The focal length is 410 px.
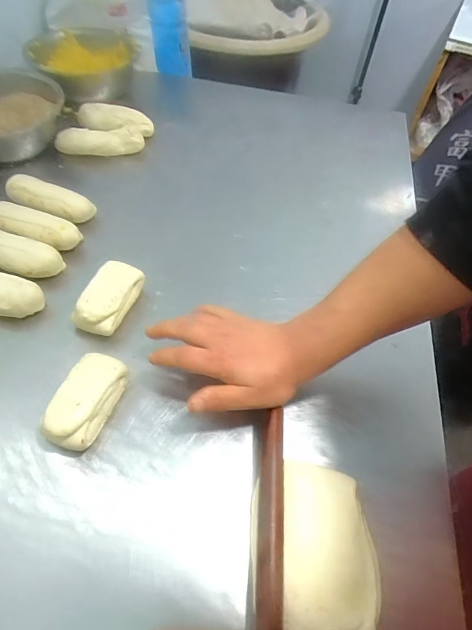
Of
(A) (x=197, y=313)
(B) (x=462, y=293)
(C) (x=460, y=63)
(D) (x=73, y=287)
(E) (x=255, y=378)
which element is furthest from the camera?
(C) (x=460, y=63)

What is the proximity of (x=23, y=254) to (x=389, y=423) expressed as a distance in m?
0.51

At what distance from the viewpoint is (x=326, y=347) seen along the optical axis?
1.228 feet

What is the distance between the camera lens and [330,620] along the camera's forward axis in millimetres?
316

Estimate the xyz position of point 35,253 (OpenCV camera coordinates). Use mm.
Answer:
(-250, -77, 504)

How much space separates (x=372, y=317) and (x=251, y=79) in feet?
5.32

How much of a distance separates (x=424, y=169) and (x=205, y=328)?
1.27 meters

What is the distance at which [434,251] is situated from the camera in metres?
0.32

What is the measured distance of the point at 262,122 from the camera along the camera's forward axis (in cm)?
81.0

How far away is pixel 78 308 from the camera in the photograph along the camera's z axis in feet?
1.46

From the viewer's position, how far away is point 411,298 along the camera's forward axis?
13.38 inches

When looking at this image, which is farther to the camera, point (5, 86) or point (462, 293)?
point (5, 86)

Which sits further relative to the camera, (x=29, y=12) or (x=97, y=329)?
(x=29, y=12)

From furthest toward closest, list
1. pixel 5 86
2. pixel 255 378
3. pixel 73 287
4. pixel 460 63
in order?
pixel 460 63, pixel 5 86, pixel 73 287, pixel 255 378

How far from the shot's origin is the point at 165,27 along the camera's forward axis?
885 mm

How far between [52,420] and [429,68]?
187.3cm

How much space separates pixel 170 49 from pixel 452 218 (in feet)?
2.89

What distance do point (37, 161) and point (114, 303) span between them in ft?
1.12

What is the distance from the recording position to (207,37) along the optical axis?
1153 millimetres

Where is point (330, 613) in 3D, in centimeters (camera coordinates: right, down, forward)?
(7.5, 23.7, 31.9)

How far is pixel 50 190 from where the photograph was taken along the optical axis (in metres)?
0.56

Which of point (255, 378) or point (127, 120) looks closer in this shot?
point (255, 378)

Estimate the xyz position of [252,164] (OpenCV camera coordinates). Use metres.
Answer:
(0.030, -0.273, 0.753)
